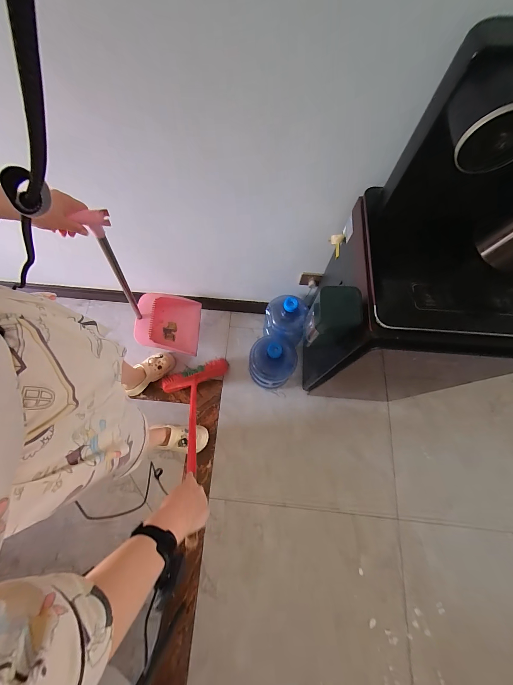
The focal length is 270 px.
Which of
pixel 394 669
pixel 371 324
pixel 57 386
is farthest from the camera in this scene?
pixel 394 669

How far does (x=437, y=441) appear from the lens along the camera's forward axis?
1.352 m

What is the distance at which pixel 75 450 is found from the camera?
0.388m

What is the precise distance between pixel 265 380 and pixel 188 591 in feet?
2.800

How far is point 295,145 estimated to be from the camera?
49.1 cm

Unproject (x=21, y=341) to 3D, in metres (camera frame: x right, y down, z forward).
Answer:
(-0.283, -0.003, 0.313)

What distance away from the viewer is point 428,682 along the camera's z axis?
1178 millimetres

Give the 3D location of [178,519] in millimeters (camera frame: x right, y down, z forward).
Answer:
(-137, 302, 484)

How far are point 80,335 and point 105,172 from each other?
1.230 ft

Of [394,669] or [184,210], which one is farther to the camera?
[394,669]

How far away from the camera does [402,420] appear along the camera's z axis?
135.1cm

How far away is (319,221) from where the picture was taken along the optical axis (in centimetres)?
80.6

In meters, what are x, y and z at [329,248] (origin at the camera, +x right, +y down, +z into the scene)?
(0.253, -0.340, 0.955)

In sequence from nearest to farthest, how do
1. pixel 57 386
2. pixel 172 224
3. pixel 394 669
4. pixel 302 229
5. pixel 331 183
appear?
pixel 57 386 < pixel 331 183 < pixel 172 224 < pixel 302 229 < pixel 394 669

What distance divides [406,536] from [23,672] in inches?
53.66

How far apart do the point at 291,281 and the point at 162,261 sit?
0.533 meters

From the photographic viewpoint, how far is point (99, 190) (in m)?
0.597

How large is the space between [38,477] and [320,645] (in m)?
1.276

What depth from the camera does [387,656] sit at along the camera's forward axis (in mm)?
1073

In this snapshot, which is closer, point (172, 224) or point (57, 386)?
point (57, 386)

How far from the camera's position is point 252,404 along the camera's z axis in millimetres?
1342

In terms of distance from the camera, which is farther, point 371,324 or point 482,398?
point 482,398

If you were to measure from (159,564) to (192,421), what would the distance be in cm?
85.7
